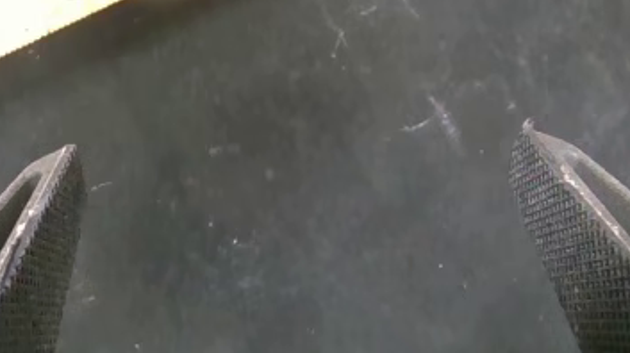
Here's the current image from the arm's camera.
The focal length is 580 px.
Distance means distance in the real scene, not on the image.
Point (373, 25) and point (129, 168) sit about 14 centimetres from each other.
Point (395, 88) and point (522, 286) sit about 12 centimetres from each other.
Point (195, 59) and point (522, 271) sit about 19 centimetres from each other.
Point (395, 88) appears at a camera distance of 30 centimetres.
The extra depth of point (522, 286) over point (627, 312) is 21 centimetres.
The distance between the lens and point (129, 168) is 26 centimetres.
